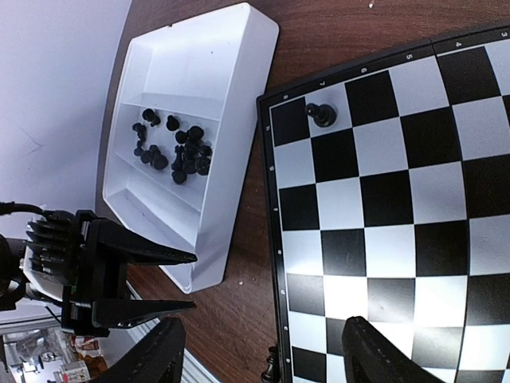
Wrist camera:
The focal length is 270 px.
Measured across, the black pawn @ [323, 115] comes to 0.015m.
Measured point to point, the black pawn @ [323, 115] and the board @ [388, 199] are 0.067m apart.
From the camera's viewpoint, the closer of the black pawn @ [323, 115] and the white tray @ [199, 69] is the black pawn.
